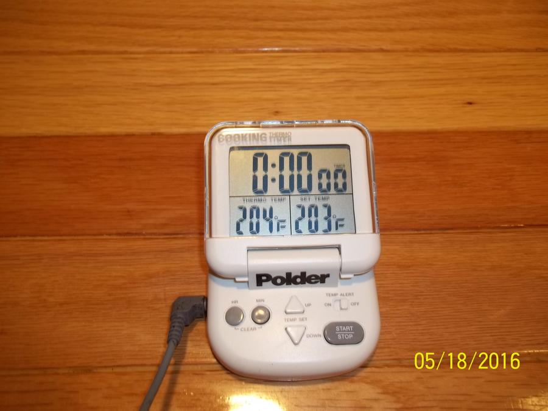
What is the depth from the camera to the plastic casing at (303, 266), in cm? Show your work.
Edges: (292, 121), (292, 379)
Real size parallel to the image plane ≈ 10.5 cm
Size in pixels = 379 − 121 = 258 px
Focal length ≈ 510 px
Depth = focal length × real size / size in pixels = 510 × 10.5 / 258 = 20.8 cm
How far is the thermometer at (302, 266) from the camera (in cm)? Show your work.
Edges: (291, 121), (291, 379)
Real size parallel to the image plane ≈ 10.5 cm
Size in pixels = 379 − 121 = 258 px
Depth = focal length × real size / size in pixels = 510 × 10.5 / 258 = 20.8 cm
